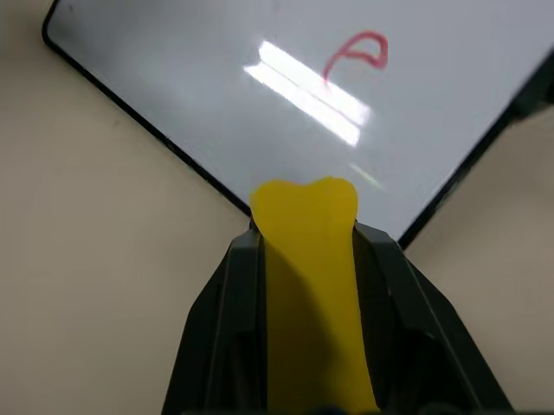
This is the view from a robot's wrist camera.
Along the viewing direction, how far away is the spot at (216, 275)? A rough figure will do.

0.08 m or so.

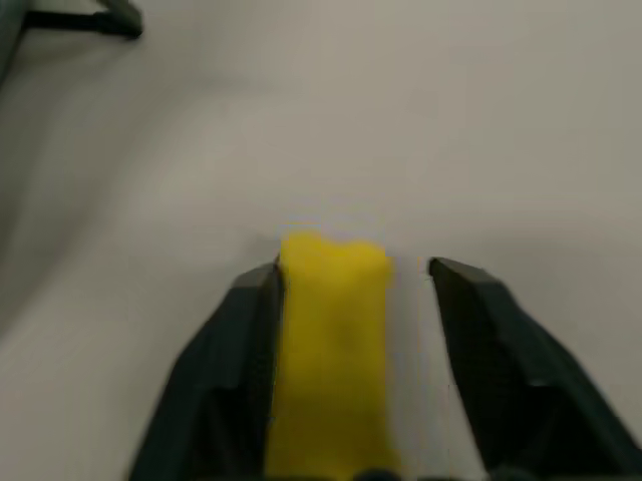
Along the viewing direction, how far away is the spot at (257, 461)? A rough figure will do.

0.07 m or so.

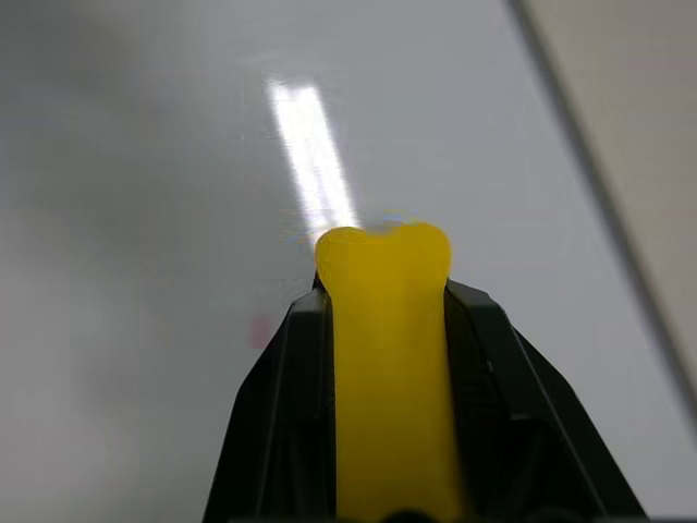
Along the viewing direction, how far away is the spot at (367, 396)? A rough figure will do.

0.08 m or so.

